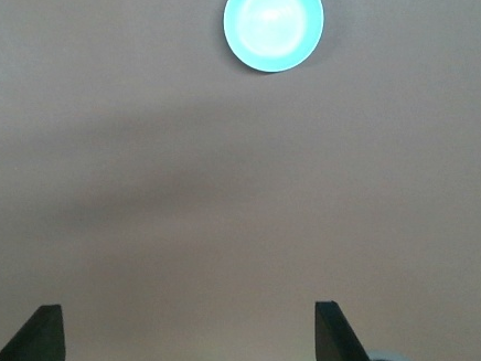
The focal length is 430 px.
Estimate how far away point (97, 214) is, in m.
0.629
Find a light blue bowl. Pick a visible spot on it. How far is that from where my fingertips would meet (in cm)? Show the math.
Where the fingertips would meet: pixel (189, 309), depth ≈ 16.4 cm
Light blue bowl: pixel (275, 8), depth ≈ 53.9 cm
Ahead = object depth − fingertip depth = 53.9 − 16.4 = 37.5 cm
Right of the fingertips ≈ 8.3 cm
Down from the fingertips ≈ -24.4 cm
Total distance = √(ahead² + right² + down²) = √(37.5² + 8.3² + (-24.4)²) = 45.5 cm
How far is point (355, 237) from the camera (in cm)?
61.9
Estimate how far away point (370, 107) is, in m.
0.570
